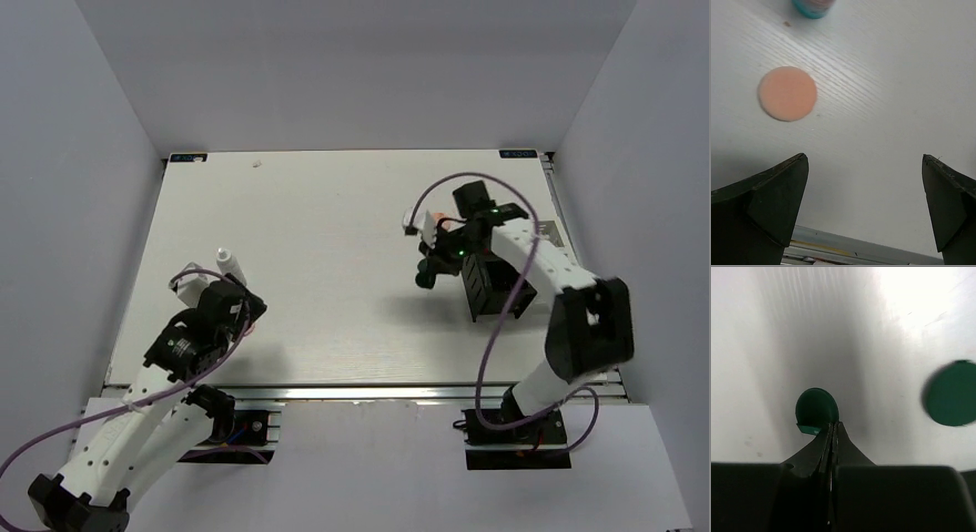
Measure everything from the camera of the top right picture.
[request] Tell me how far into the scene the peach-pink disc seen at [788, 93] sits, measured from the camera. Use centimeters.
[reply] It's roughly 23.4 centimeters from the lens.
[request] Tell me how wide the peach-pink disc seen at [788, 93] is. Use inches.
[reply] I'd put it at 2.4 inches.
